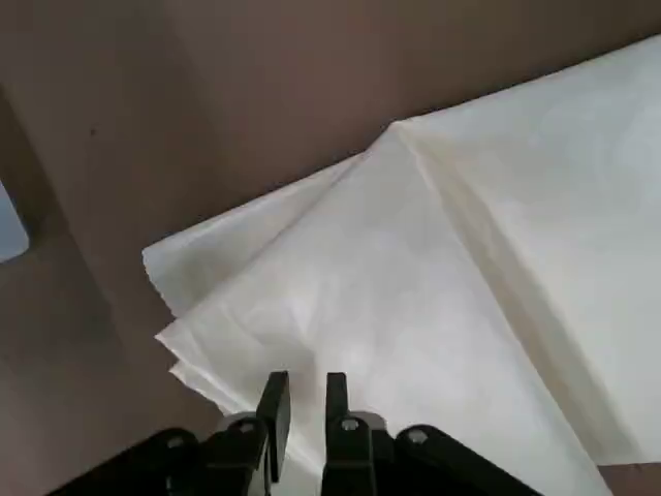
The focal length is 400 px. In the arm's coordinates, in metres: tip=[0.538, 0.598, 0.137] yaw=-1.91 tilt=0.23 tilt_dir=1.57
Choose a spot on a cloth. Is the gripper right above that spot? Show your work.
Cloth: pixel (413, 300)
Going straight down, the gripper lands at: (354, 305)
Error right in the picture: about 0.037 m
Error up in the picture: about 0.003 m
Picture right, in the arm's axes = (cos(yaw), sin(yaw)) = (cos(-1.91), sin(-1.91)) = (-0.333, -0.943)
Picture up, in the arm's axes = (-sin(yaw), cos(yaw)) = (0.943, -0.333)
Move = error right * picture right + error up * picture up = 0.037 * (-0.333, -0.943) + 0.003 * (0.943, -0.333) = (-0.009, -0.036) m
Goal = tip + move = (0.538, 0.598) + (-0.009, -0.036) = (0.529, 0.562) m
Distance to move = sqrt((-0.009)^2 + (-0.036)^2) = 0.037 m
Lined up (within 0.02 m)? 0.037 >= 0.02, so no
